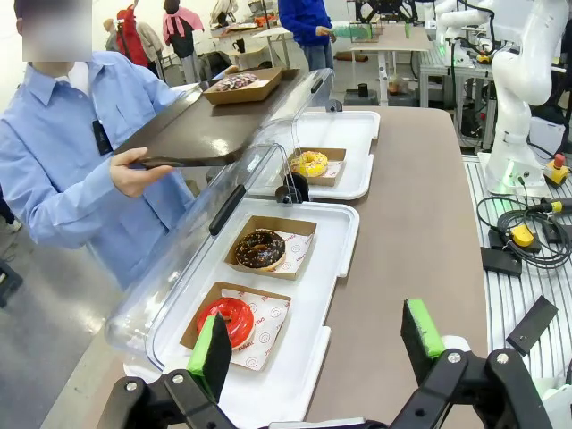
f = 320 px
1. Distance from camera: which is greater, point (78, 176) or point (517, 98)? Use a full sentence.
In terms of distance to the camera, between point (78, 176) and point (517, 98) the larger belongs to point (517, 98).
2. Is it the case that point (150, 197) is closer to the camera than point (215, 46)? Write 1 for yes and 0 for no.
1
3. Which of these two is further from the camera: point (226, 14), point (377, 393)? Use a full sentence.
Of the pair point (226, 14) and point (377, 393), the one farther out is point (226, 14).
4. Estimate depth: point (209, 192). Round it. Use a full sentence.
In this image, the depth of point (209, 192) is roughly 50 cm.
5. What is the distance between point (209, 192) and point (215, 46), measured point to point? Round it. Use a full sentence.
The direct distance between point (209, 192) and point (215, 46) works out to 418 cm.
